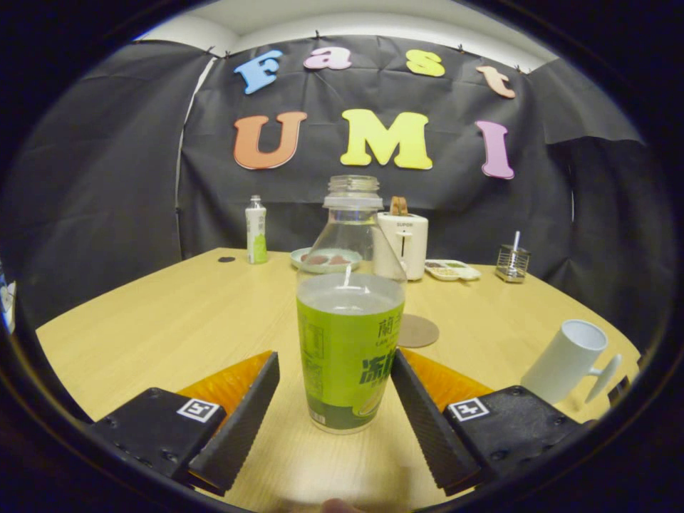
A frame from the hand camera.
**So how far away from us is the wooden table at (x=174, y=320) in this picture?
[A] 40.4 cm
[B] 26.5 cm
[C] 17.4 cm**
[B]

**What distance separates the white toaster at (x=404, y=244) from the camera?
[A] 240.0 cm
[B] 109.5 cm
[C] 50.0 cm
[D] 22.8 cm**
[C]

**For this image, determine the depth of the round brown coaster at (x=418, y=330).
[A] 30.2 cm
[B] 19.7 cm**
[A]

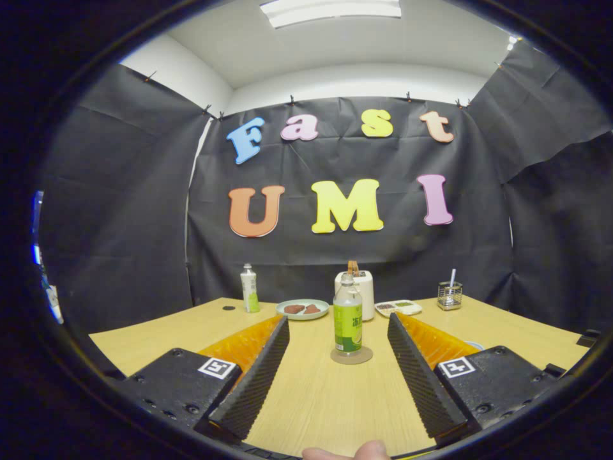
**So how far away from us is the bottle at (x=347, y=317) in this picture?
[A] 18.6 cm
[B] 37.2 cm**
[B]

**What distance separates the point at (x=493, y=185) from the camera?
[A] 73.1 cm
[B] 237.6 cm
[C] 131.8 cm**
[A]

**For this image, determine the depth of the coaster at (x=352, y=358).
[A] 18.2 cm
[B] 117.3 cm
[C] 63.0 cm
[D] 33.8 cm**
[D]

